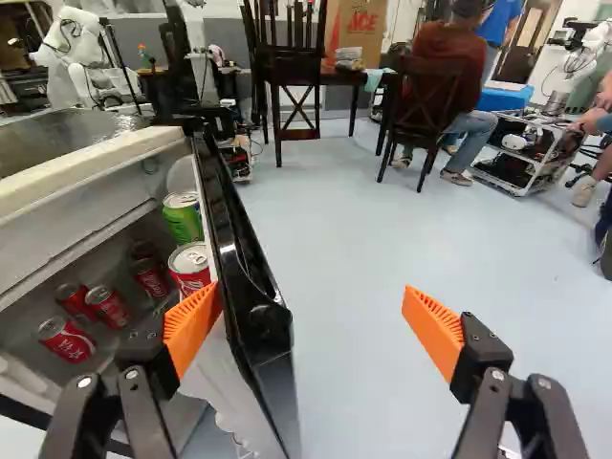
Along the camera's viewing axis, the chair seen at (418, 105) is 160 centimeters out.
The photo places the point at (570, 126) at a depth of 160 centimeters.
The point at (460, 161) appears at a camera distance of 195 centimeters.
